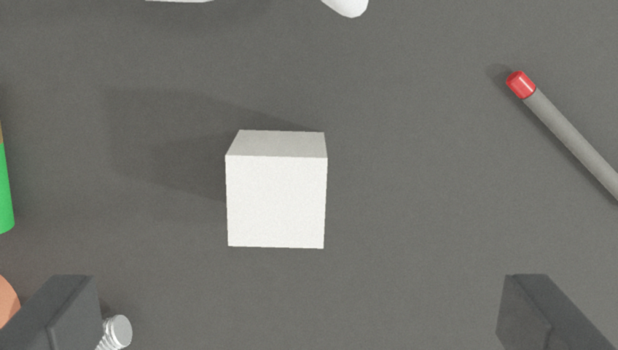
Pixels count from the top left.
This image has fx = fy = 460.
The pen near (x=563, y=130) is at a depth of 205 millimeters.
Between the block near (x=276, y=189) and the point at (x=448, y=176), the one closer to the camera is the block near (x=276, y=189).
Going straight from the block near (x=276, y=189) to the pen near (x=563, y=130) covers 132 millimeters.
